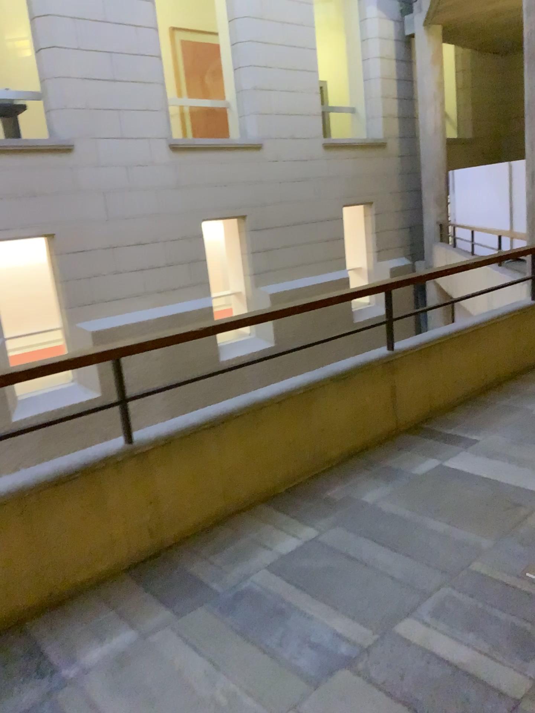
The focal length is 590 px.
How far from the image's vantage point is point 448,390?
409cm

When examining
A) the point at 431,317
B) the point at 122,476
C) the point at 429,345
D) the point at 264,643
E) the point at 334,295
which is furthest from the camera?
the point at 431,317

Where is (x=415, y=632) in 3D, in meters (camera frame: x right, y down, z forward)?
(0.49, 0.93, 1.95)

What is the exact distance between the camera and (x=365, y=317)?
3.71m

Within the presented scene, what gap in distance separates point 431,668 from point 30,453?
166 cm

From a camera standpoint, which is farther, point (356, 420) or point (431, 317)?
point (431, 317)

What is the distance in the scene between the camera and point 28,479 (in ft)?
7.39

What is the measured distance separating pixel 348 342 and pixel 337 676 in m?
2.22

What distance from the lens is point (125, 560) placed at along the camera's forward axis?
8.32 ft

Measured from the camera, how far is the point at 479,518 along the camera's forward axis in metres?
2.59

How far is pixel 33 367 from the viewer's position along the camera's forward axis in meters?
2.31

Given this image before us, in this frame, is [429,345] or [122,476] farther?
[429,345]

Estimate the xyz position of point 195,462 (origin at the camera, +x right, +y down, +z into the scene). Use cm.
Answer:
(-33, 53, 276)

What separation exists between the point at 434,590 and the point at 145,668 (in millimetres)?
1043

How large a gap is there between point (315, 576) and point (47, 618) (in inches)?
40.3

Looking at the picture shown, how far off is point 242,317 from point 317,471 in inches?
38.8

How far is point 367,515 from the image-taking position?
108 inches

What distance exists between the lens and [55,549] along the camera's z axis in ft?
7.68

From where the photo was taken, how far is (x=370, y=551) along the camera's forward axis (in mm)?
2447

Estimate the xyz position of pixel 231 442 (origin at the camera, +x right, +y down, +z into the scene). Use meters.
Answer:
(-0.17, 0.46, 2.89)

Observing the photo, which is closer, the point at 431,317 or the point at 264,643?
the point at 264,643

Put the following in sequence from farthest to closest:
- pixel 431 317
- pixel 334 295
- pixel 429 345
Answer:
1. pixel 431 317
2. pixel 429 345
3. pixel 334 295

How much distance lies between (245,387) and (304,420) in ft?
1.20
